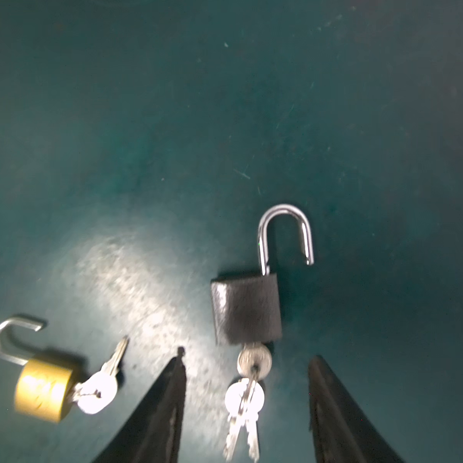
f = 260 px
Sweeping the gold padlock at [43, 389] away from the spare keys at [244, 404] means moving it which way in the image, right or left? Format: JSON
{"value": "left"}

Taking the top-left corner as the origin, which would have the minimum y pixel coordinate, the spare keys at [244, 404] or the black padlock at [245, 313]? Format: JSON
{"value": "the black padlock"}

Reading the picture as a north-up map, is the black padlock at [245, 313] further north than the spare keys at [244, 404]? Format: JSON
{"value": "yes"}

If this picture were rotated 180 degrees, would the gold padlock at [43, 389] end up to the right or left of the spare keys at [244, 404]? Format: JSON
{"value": "right"}

